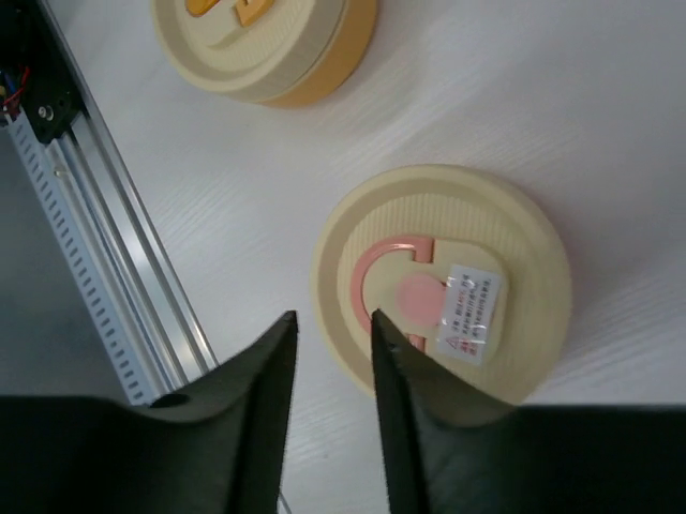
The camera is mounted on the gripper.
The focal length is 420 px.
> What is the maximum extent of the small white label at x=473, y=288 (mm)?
39 mm
